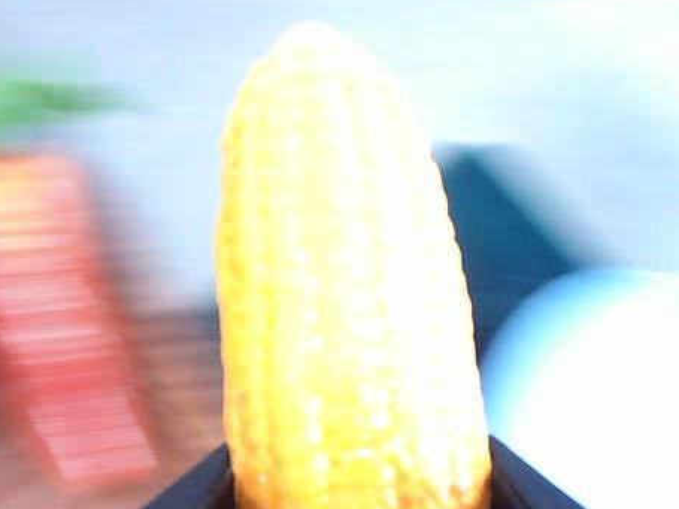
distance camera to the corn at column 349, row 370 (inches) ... 3.6
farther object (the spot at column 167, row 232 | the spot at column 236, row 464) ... spot at column 167, row 232
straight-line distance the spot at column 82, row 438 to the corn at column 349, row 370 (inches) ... 8.9
